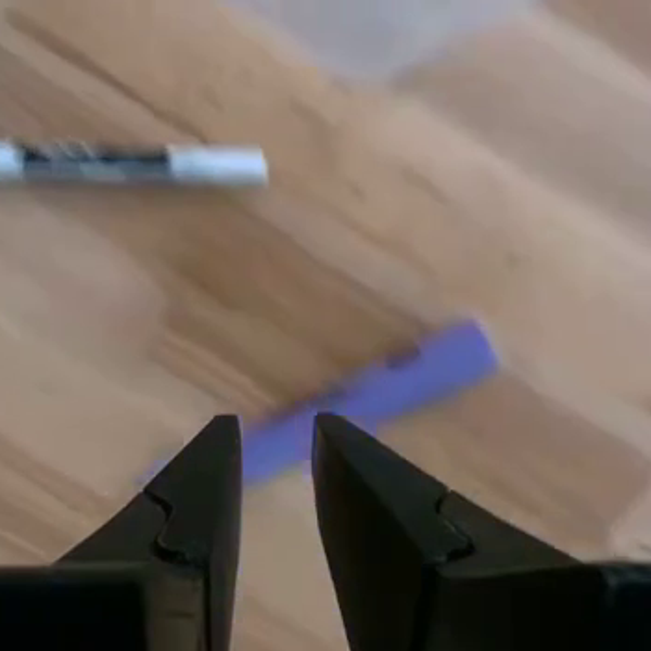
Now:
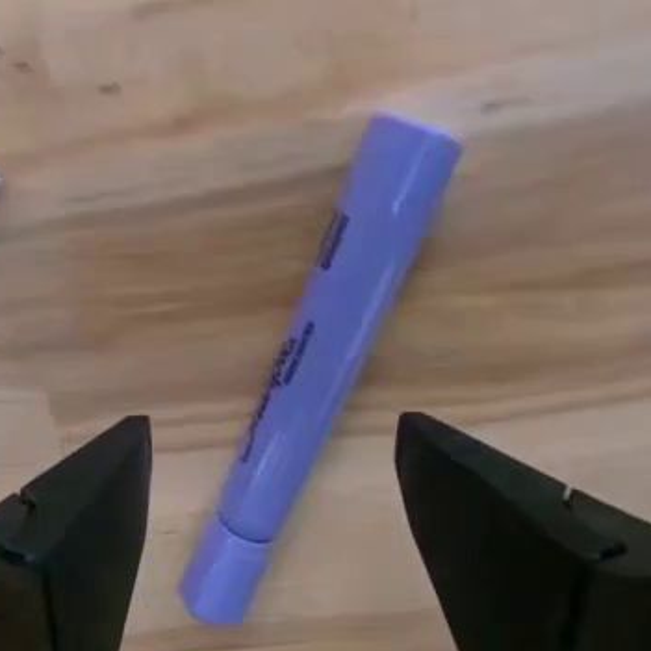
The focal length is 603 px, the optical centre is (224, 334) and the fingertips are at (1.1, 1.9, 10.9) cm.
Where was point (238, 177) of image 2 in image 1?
[380, 290]
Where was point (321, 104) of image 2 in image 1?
[448, 292]
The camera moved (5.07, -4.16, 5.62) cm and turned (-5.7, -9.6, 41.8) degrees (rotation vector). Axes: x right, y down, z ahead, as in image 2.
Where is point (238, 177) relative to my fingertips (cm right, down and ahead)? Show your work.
Same point in image 1: (380, 290)
Lens distortion: small
Without the rotation = (380, 290) rotated by (5.7, 9.6, -41.8) degrees = (391, 93)
Parallax in x = 391 - 238 = 153 px
Pixels from centre = 391 - 224 = 167 px
Depth = (focal length * move right - pixels from centre * move ahead) / parallax = (603 * 5.07 - 167 * 5.62) / 153 = (3057.21 - 938.54) / 153 = 2118.67 / 153 = 13.8 cm
Right of the camera = (x - centre x) * depth / focal length = (238 - 224) * 13.8 / 603 = 0.3 cm
Down from the camera = (y - centre y) * depth / focal length = (177 - 334) * 13.8 / 603 = -3.6 cm
From the fingertips = (right, down, depth) - fingertips = (0.3, -3.6, 13.8) - (1.1, 1.9, 10.9) = (-0.8, -5.5, 2.9) cm
Between the fingers? no
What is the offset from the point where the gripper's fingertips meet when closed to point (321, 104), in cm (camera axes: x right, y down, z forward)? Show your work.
Same point in image 1: (448, 292)
Lens distortion: small
Without the rotation = (448, 292) rotated by (5.7, 9.6, -41.8) degrees = (451, 40)
Parallax in x = 451 - 321 = 130 px
Pixels from centre = 451 - 224 = 227 px
Depth = (focal length * move right - pixels from centre * move ahead) / parallax = (603 * 5.07 - 227 * 5.62) / 130 = (3057.21 - 1275.74) / 130 = 1781.47 / 130 = 13.7 cm
Right of the camera = (x - centre x) * depth / focal length = (321 - 224) * 13.7 / 603 = 2.2 cm
Down from the camera = (y - centre y) * depth / focal length = (104 - 334) * 13.7 / 603 = -5.2 cm
From the fingertips = (right, down, depth) - fingertips = (2.2, -5.2, 13.7) - (1.1, 1.9, 10.9) = (1.1, -7.1, 2.8) cm
Between the fingers? no
